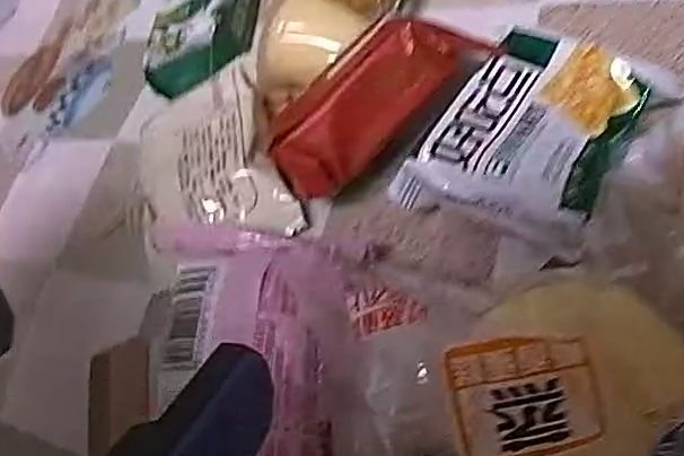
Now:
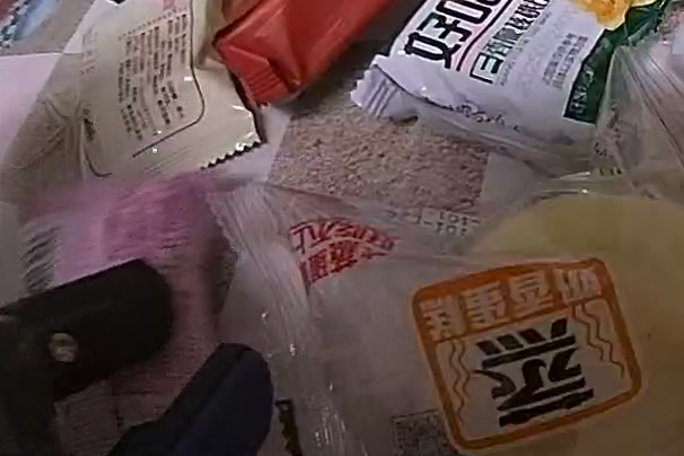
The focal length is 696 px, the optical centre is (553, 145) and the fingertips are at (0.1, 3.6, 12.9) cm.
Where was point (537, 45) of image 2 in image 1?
[536, 151]
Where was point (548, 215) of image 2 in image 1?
[542, 302]
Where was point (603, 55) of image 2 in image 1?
[589, 157]
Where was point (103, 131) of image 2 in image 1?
[165, 215]
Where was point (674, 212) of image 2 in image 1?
[634, 304]
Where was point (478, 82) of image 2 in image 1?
[490, 181]
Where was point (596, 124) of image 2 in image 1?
[584, 213]
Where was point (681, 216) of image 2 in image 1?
[639, 307]
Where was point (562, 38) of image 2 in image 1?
[556, 145]
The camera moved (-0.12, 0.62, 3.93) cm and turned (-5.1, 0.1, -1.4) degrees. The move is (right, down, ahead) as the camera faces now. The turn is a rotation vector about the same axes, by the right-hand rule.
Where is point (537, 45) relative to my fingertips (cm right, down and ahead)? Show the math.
Match in image 1: (536, 151)
Lens distortion: small
Without the rotation = (536, 151) rotated by (5.1, -0.1, 1.4) degrees = (535, 88)
Disparity in y = 88 - 45 = 43 px
Pixels from centre = 88 - 145 = -57 px
Depth = (focal length * move down - pixels from centre * move ahead) / disparity = (696 * 0.62 - (-57) * 3.93) / 43 = (431.52 - (-224.01)) / 43 = 655.53 / 43 = 15.2 cm
Right of the camera = (x - centre x) * depth / focal length = (537 - 553) * 15.2 / 696 = -0.3 cm
Down from the camera = (y - centre y) * depth / focal length = (45 - 145) * 15.2 / 696 = -2.2 cm
From the fingertips = (right, down, depth) - fingertips = (-0.3, -2.2, 15.2) - (0.1, 3.6, 12.9) = (-0.4, -5.8, 2.3) cm
If I closed now, would that point be between the fingertips? no
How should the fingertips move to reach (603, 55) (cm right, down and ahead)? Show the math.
Match in image 1: (589, 157)
Lens distortion: small
Without the rotation = (589, 157) rotated by (5.1, -0.1, 1.4) degrees = (588, 96)
Disparity in y = 96 - 55 = 41 px
Pixels from centre = 96 - 145 = -49 px
Depth = (focal length * move down - pixels from centre * move ahead) / disparity = (696 * 0.62 - (-49) * 3.93) / 41 = (431.52 - (-192.57)) / 41 = 624.09 / 41 = 15.2 cm
Right of the camera = (x - centre x) * depth / focal length = (603 - 553) * 15.2 / 696 = 1.1 cm
Down from the camera = (y - centre y) * depth / focal length = (55 - 145) * 15.2 / 696 = -2.0 cm
From the fingertips = (right, down, depth) - fingertips = (1.1, -2.0, 15.2) - (0.1, 3.6, 12.9) = (1.0, -5.6, 2.3) cm
If I closed now, would that point be between the fingertips? no
